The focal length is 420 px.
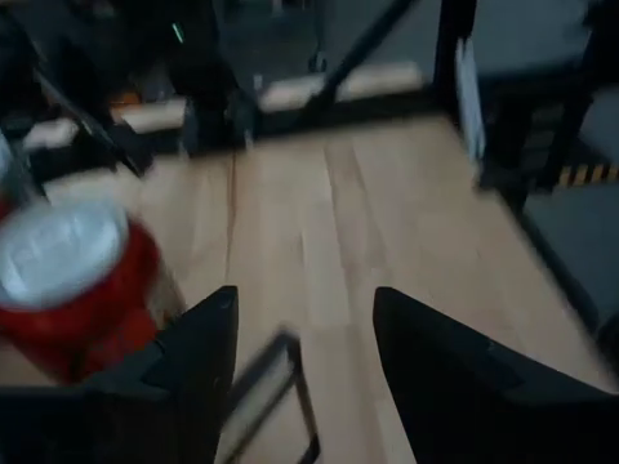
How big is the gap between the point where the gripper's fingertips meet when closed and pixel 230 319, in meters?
0.028

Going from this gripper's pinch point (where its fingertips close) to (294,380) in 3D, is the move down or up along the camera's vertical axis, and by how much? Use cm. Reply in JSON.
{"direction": "down", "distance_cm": 6.3}

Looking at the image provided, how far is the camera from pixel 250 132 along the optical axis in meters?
0.658

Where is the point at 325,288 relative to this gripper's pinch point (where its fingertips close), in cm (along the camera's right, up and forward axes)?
(1.6, -4.0, 34.1)

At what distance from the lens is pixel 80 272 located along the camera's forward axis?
12.8cm

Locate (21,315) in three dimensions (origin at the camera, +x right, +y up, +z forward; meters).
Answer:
(-0.092, -0.027, 0.124)

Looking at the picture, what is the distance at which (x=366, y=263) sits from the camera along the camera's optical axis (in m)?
0.470

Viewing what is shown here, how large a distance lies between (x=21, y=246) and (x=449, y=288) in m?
0.390

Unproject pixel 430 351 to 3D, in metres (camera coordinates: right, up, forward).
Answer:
(0.022, -0.022, 0.079)

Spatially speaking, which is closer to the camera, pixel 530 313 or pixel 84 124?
pixel 84 124

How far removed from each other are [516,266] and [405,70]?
458 mm

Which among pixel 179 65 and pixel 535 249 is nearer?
pixel 535 249

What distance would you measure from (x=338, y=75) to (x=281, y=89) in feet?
0.613

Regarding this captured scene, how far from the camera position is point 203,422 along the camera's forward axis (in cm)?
7.0

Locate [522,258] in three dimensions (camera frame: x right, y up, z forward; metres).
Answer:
(0.221, -0.028, 0.455)

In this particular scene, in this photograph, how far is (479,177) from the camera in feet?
1.795

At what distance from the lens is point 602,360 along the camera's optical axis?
371 millimetres

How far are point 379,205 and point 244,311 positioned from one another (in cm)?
21.9

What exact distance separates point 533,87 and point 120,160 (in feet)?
1.979

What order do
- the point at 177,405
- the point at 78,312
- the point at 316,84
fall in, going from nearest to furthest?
the point at 177,405
the point at 78,312
the point at 316,84

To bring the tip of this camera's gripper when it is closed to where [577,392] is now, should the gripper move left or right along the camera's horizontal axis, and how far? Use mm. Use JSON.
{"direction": "right", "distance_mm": 38}

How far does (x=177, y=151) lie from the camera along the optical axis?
26.29 inches

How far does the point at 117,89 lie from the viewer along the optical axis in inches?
13.31

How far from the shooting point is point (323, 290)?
0.448 m

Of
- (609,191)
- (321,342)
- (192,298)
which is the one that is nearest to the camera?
(321,342)

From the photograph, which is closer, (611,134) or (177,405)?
(177,405)

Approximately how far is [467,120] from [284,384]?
49.7 centimetres
